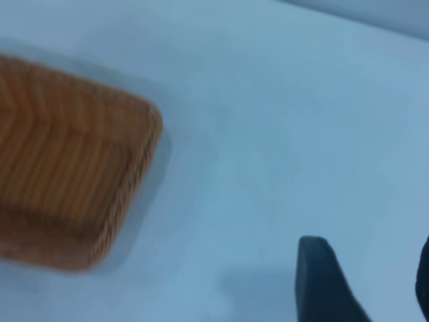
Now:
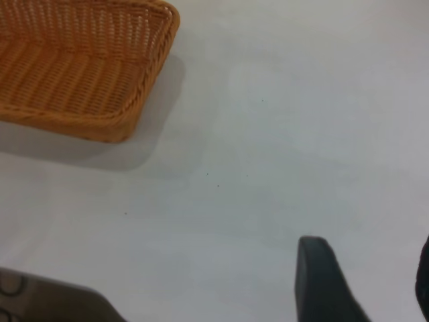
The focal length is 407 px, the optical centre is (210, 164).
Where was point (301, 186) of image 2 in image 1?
[281, 305]
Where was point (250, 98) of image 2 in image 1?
[239, 190]
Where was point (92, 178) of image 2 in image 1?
[69, 285]
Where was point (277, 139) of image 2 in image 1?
[263, 245]
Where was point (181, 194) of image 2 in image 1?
[158, 308]
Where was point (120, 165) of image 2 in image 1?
[97, 270]
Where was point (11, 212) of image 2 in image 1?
out of view
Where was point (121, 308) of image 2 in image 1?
out of view
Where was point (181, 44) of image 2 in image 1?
[170, 112]
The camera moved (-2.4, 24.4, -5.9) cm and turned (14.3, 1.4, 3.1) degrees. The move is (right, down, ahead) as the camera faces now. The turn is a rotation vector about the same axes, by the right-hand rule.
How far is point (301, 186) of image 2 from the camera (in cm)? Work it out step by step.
Same point in image 1: (281, 305)
Lens distortion: small
Corrected for the turn = (281, 305) rotated by (-14.3, -1.4, -3.1) degrees = (291, 427)
Parallax in y = 427 - 186 = 241 px
Pixels from centre = 427 - 164 = 263 px
Depth = (focal length * move down - pixels from centre * move ahead) / parallax = (407 * 24.4 - 263 * (-5.9)) / 241 = (9930.8 - (-1551.7)) / 241 = 11482.5 / 241 = 47.6 cm
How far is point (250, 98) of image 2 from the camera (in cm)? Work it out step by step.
Same point in image 1: (239, 190)
Lens distortion: small
Corrected for the turn = (239, 190) rotated by (-14.3, -1.4, -3.1) degrees = (234, 294)
Parallax in y = 294 - 98 = 196 px
Pixels from centre = 294 - 164 = 130 px
Depth = (focal length * move down - pixels from centre * move ahead) / parallax = (407 * 24.4 - 130 * (-5.9)) / 196 = (9930.8 - (-767)) / 196 = 10697.8 / 196 = 54.6 cm
